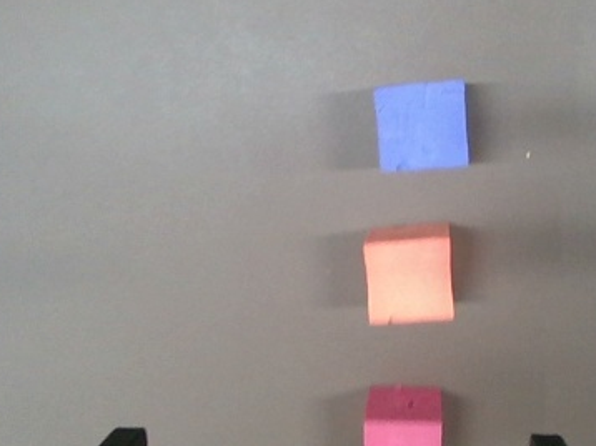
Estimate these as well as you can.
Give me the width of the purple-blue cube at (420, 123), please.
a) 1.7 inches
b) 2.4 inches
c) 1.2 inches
b) 2.4 inches

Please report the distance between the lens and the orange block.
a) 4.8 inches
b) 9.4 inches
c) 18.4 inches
c) 18.4 inches

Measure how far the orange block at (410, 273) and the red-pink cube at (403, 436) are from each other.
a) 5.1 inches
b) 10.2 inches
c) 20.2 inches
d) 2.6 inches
a) 5.1 inches

